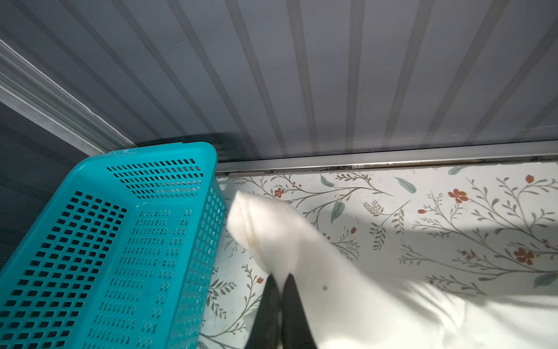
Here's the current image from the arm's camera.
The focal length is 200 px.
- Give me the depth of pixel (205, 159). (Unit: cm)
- Looks like 26.5cm.
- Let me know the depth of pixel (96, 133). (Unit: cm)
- Looks like 34.5cm.
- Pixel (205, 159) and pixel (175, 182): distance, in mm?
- Straight line: 89mm.
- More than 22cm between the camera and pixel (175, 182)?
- yes
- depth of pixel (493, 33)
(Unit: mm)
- Close to 180mm.
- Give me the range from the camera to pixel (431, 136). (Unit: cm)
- 29.2cm.
